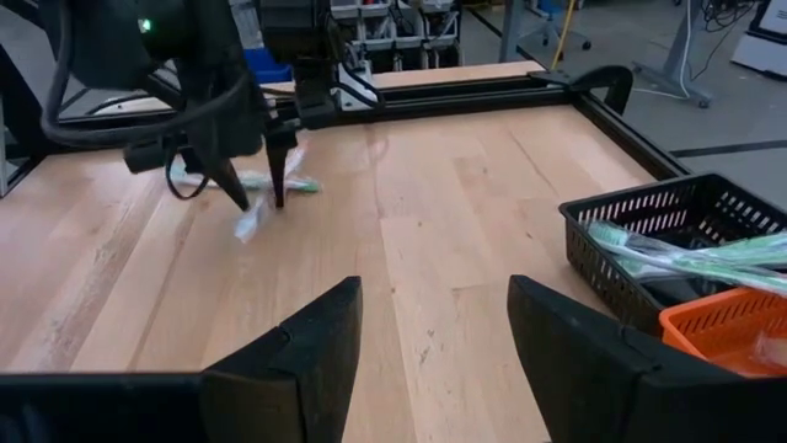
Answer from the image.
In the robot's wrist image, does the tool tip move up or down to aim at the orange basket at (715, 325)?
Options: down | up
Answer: down
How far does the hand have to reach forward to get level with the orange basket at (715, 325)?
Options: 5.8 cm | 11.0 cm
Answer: 11.0 cm
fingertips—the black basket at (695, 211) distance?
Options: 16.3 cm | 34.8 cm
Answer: 34.8 cm
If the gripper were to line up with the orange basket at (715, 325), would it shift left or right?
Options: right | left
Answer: right
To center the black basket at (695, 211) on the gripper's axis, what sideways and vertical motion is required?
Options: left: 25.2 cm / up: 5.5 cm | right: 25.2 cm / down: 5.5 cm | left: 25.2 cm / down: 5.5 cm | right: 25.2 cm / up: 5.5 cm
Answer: right: 25.2 cm / down: 5.5 cm
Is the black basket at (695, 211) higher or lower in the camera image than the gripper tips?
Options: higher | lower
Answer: higher
